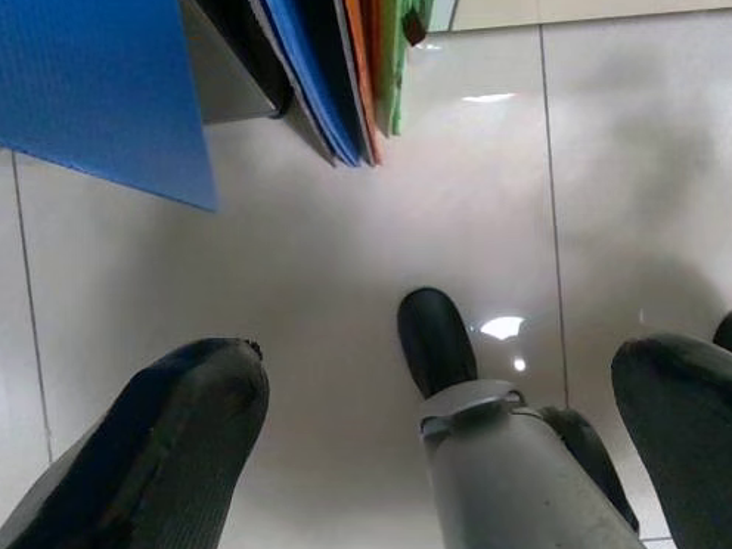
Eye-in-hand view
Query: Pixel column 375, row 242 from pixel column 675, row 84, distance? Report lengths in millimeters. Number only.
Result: 360
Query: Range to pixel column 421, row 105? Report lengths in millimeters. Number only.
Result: 637
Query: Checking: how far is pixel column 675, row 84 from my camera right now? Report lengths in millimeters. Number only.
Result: 622
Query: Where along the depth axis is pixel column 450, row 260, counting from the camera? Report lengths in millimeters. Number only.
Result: 643
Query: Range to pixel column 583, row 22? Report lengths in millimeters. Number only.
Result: 625
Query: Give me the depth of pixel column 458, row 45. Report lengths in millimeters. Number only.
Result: 632
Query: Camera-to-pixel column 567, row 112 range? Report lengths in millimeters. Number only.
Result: 630
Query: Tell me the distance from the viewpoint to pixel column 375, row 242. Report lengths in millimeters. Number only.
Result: 646
